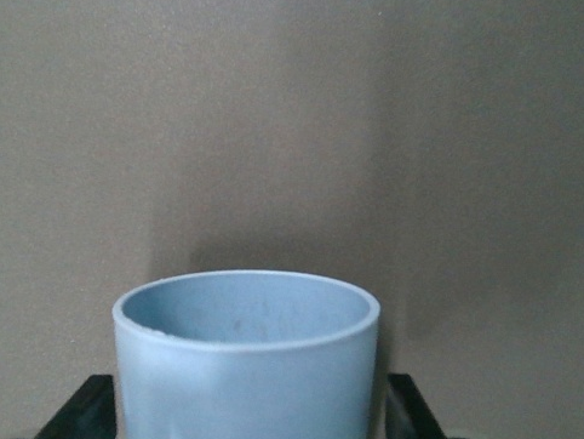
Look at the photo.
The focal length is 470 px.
depth to the cup at pixel x=246, y=399 = 12 cm
